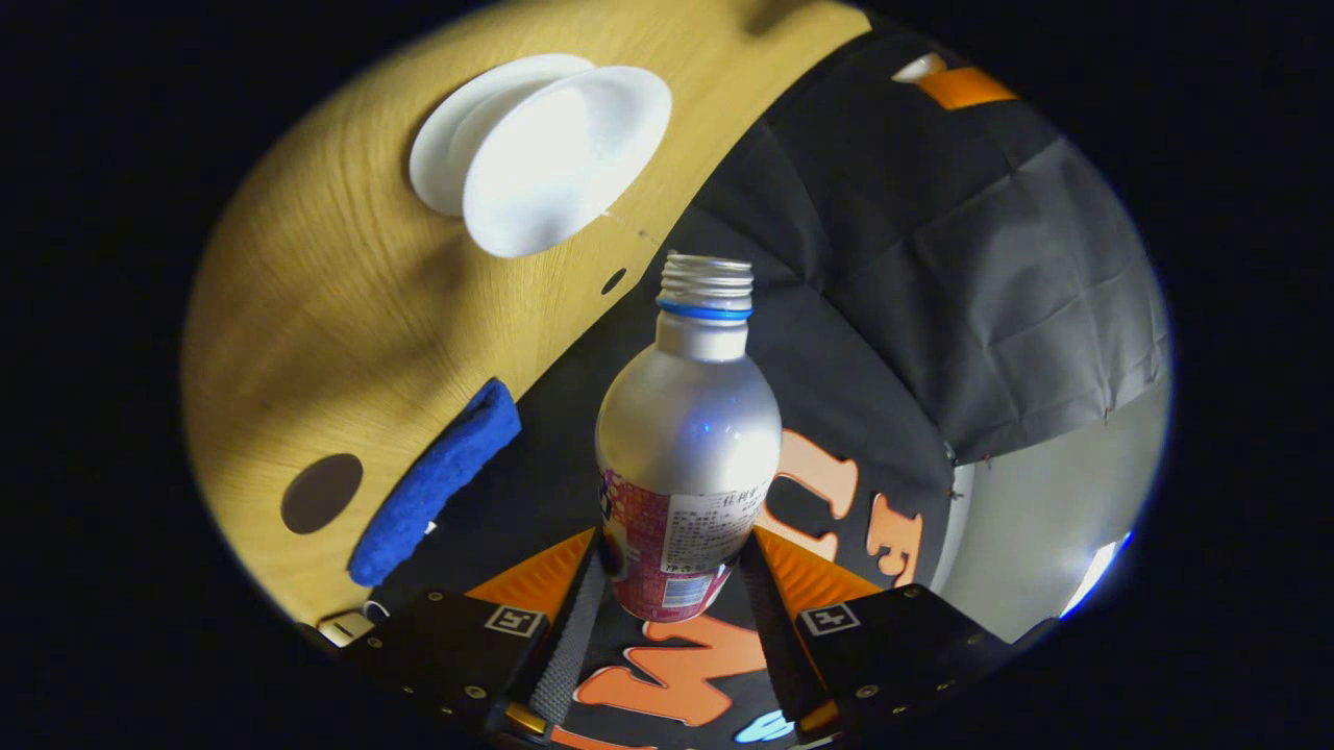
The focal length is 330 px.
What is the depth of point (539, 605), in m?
0.07
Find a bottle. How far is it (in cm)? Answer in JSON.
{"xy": [688, 439], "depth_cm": 7.8}
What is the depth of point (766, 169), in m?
0.54
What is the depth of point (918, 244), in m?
0.53
